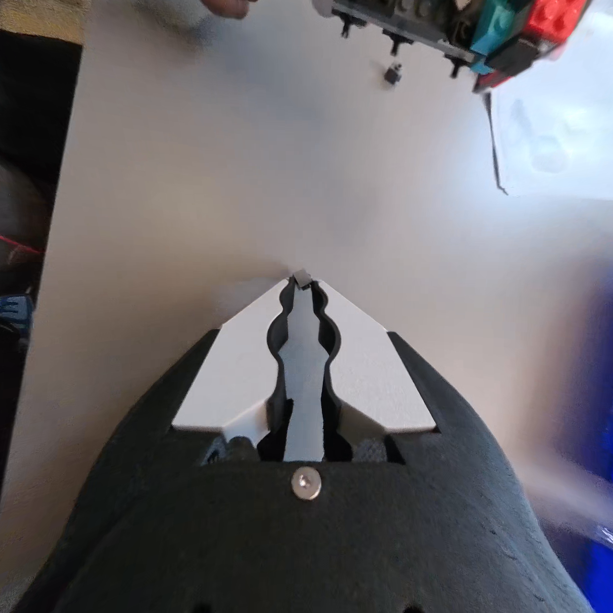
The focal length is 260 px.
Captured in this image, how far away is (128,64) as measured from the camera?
0.535 ft

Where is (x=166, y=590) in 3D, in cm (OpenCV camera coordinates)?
(-2.1, 4.2, 3.8)

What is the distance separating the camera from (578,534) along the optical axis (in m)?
0.172

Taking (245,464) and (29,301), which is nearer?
(245,464)

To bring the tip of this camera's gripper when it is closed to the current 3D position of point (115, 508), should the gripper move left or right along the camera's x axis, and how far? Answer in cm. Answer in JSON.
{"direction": "left", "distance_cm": 3.5}

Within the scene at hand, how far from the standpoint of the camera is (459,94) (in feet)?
0.673

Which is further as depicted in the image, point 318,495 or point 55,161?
point 55,161

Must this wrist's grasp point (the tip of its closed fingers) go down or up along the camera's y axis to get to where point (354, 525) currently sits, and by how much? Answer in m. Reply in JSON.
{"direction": "down", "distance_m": 0.053}

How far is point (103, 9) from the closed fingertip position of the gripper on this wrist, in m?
0.218

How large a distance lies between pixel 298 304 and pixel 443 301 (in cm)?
10.1

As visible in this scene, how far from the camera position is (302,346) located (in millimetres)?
159

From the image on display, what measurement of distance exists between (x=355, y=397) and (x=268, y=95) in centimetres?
20.4

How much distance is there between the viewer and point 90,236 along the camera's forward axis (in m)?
0.146

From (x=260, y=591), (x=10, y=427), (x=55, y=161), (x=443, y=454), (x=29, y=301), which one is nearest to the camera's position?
(x=260, y=591)

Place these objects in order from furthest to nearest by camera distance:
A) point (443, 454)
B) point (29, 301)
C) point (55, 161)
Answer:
1. point (55, 161)
2. point (29, 301)
3. point (443, 454)

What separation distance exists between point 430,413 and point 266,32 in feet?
0.850

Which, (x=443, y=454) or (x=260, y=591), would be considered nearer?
(x=260, y=591)

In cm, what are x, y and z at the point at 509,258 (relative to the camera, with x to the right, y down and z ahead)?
(15.2, -3.6, 19.3)

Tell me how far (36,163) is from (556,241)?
42.1cm

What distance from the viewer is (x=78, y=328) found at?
0.456 feet

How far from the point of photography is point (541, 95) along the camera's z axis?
214mm

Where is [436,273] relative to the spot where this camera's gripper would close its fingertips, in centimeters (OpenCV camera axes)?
(9.3, -0.9, 2.8)

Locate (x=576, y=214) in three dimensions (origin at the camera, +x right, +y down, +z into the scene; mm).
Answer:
(219, -75, 209)

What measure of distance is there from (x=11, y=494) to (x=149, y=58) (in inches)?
10.15

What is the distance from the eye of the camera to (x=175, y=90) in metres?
0.166

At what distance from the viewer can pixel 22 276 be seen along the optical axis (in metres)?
0.158
